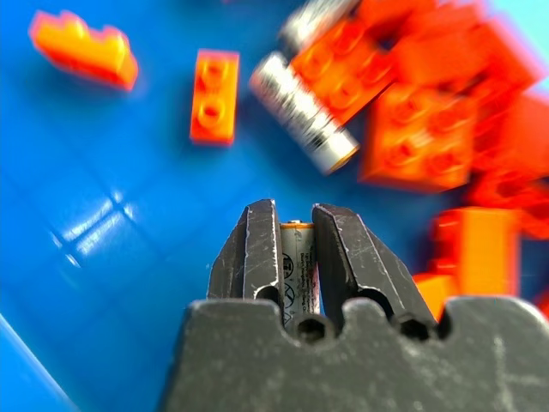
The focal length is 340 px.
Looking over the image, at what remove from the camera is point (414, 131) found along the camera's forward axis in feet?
0.45

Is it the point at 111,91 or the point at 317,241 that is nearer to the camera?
the point at 317,241

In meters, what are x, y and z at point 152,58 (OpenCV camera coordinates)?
(-0.056, -0.069, 0.158)

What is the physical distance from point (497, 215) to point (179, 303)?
13.8 centimetres

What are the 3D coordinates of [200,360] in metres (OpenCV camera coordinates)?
(-0.010, 0.021, 0.047)

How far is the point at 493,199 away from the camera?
14.3 cm

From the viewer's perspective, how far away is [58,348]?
14.1cm

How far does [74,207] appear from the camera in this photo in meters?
0.15

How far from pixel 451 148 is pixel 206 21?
126mm

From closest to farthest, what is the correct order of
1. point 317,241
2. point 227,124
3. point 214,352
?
point 214,352 → point 317,241 → point 227,124

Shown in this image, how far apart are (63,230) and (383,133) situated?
143 millimetres

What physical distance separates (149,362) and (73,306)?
0.04 m

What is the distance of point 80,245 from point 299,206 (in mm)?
98

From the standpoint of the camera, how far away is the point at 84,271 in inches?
5.72

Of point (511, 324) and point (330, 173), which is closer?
point (511, 324)

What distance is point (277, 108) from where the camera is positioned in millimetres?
147

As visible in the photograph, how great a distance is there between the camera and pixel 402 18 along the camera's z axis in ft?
0.49

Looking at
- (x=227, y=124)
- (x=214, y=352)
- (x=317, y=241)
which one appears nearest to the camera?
(x=214, y=352)

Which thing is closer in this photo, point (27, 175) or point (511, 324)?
point (511, 324)

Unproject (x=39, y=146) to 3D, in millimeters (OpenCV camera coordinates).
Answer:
(-104, -27, 152)

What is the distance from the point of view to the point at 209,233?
0.15m

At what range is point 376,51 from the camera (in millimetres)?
151

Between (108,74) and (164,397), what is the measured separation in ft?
0.48
